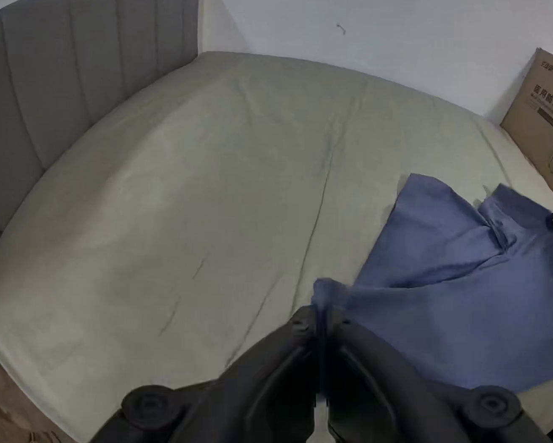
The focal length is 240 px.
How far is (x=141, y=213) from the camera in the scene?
307 millimetres

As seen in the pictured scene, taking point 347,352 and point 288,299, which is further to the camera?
point 288,299

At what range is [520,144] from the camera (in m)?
0.641

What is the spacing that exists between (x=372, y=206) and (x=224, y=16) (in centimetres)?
98.7

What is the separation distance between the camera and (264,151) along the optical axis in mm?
405

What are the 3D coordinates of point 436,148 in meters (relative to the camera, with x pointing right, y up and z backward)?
(0.386, 0.178, -0.476)

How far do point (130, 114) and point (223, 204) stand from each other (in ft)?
1.306

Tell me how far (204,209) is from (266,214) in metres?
0.085

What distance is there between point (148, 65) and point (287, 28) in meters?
0.553

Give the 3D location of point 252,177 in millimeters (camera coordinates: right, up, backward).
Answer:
(-37, 66, -361)

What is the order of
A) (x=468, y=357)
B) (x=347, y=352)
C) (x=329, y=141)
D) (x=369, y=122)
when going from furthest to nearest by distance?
(x=369, y=122) > (x=329, y=141) > (x=468, y=357) > (x=347, y=352)

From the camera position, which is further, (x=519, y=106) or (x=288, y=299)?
(x=519, y=106)

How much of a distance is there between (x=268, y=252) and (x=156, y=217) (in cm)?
16.1

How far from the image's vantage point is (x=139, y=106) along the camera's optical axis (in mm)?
506

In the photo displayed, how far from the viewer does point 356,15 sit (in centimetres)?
64.6

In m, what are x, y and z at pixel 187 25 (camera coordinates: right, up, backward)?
(-0.373, 0.711, -0.663)

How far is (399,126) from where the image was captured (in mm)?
522

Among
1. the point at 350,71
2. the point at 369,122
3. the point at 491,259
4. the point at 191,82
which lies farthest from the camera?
the point at 350,71

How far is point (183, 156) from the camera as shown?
0.384 metres

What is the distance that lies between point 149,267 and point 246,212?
0.471 feet

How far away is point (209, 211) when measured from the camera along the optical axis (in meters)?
0.316

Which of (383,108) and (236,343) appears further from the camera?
(383,108)

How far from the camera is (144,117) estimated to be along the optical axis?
46.7cm
